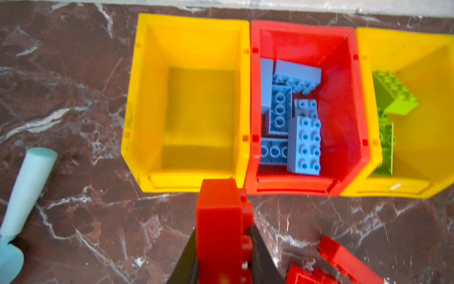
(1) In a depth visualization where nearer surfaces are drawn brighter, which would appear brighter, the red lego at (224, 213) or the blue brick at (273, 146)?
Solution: The red lego.
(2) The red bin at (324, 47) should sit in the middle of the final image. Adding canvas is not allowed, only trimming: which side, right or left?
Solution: Left.
